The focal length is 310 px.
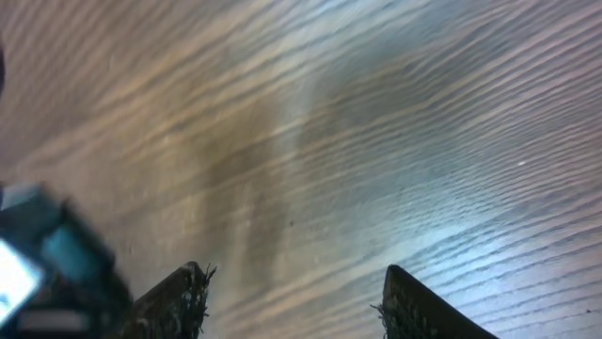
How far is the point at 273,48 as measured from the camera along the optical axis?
16.2cm

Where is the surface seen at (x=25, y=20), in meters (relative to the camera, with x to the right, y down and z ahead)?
(-0.173, -0.094, 0.193)

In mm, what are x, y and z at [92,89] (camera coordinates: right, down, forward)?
(-135, -51, 198)

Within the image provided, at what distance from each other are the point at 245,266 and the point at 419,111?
153mm

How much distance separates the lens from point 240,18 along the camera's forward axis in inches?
6.33

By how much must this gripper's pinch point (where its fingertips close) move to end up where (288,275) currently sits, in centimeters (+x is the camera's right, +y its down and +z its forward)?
(-0.7, 3.9, 11.5)

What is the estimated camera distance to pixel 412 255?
18.3cm

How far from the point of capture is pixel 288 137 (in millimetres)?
176

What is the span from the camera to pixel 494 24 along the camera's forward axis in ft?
0.443

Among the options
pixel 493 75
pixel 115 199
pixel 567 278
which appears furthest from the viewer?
pixel 115 199

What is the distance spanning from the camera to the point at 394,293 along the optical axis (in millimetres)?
84

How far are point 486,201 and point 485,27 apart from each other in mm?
86

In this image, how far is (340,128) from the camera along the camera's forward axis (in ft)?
0.550

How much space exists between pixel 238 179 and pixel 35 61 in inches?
6.23

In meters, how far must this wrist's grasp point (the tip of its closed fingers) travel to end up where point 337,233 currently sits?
0.098

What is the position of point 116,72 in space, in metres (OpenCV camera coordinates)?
(-0.114, -0.059, 0.190)

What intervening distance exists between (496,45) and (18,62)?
0.288 m

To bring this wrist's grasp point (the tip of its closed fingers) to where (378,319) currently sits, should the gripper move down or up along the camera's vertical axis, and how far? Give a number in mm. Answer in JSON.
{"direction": "down", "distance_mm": 67}

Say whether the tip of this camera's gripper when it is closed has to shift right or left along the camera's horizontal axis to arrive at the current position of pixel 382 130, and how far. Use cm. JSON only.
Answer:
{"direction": "right", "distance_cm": 4.5}

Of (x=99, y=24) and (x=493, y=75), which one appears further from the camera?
(x=99, y=24)

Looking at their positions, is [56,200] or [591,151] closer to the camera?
[591,151]

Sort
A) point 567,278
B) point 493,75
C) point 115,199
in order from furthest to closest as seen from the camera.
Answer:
1. point 115,199
2. point 567,278
3. point 493,75

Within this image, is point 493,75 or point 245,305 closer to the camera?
point 493,75

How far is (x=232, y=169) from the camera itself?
192mm

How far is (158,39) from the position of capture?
6.91 inches

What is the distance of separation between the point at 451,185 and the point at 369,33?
90 millimetres

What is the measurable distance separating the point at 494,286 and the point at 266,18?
19.7cm
